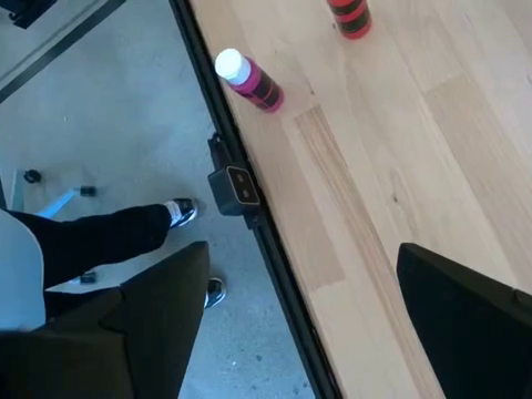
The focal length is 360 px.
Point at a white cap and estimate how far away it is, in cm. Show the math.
Location: (232, 62)
Endpoints: (218, 54), (247, 79)
Apparent span = √((247 - 218)² + (79 - 54)²) = 38 px
Actual span ≈ 3.3 cm
Depth = focal length · actual span / apparent span = 360 · 3.3 / 38 = 31.3 cm
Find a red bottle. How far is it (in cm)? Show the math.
Location: (251, 82)
Endpoints: (238, 92), (260, 68)
Apparent span = √((260 - 238)² + (92 - 68)²) = 33 px
Actual span ≈ 3.0 cm
Depth = focal length · actual span / apparent span = 360 · 3.0 / 33 = 32.7 cm
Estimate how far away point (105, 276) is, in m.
1.56
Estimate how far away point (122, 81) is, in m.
1.62
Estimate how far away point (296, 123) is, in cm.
39.9
